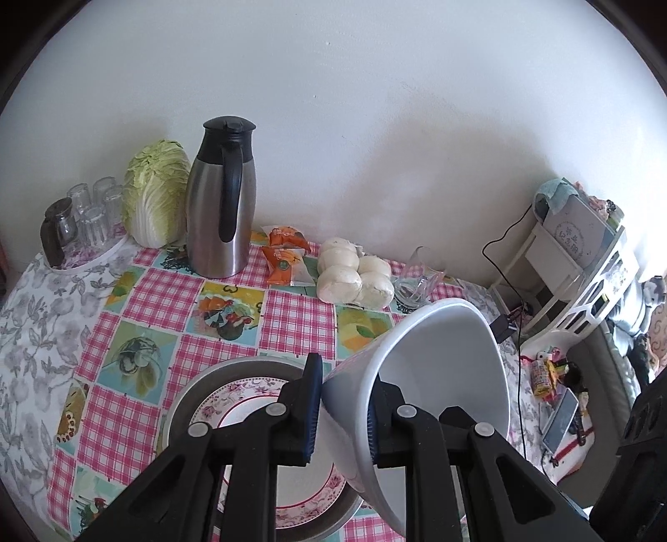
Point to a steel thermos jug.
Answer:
(219,199)

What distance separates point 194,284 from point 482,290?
2.560ft

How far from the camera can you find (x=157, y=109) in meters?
0.338

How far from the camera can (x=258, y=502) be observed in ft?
0.138

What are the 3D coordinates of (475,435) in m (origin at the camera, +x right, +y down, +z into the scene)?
(0.044, 0.046, 0.064)

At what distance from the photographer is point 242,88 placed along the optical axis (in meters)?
0.355

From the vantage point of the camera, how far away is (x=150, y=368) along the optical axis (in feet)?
0.938

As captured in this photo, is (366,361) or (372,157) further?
(372,157)

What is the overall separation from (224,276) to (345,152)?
354 millimetres

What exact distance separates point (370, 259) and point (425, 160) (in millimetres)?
270

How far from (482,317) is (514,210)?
69.4cm

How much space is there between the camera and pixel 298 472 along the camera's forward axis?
0.240m

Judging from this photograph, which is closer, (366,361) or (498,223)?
(366,361)

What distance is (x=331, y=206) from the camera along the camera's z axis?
58.1cm

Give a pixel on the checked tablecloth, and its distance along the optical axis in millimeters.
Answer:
(292, 317), 432 millimeters

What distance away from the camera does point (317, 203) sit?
57.3cm

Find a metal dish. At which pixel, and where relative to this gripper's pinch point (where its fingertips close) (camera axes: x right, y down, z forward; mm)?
(195, 385), offset (-166, 73, 122)

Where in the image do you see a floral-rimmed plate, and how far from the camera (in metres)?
(245,394), 0.282 metres

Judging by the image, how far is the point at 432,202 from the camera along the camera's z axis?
0.585 metres

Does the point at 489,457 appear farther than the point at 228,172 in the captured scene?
No

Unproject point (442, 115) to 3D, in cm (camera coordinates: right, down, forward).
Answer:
(22.6, -38.4, 41.8)
